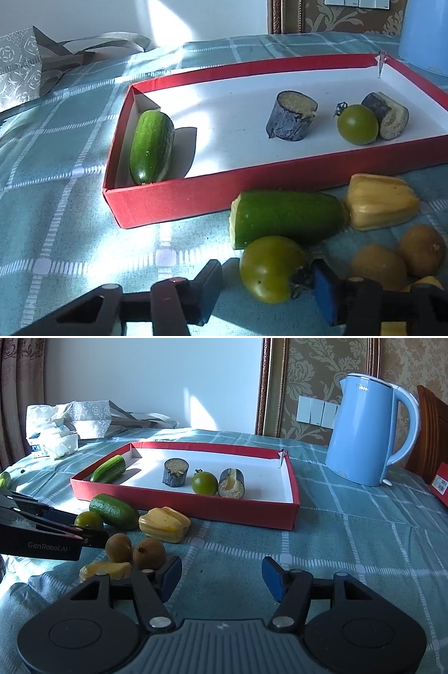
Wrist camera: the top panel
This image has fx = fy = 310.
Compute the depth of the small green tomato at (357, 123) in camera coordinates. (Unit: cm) 23.9 centimetres
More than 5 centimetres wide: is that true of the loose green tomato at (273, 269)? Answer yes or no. no
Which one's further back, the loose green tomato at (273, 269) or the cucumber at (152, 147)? the cucumber
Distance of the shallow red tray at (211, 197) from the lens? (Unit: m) 0.191 metres
